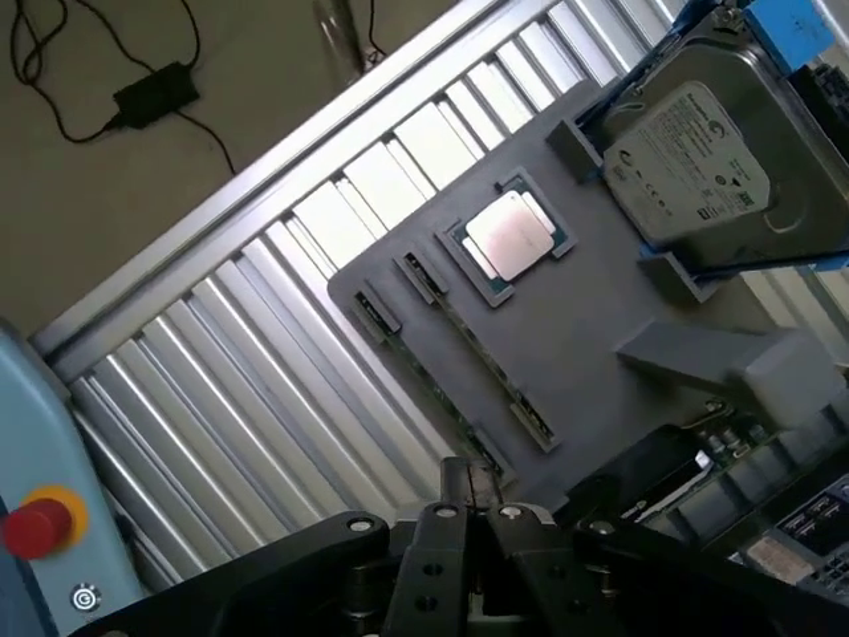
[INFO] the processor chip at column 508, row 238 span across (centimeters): 4.8
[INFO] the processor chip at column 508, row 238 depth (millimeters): 304
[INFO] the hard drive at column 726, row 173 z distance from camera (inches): 8.4
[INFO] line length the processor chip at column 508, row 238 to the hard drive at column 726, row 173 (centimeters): 11.8
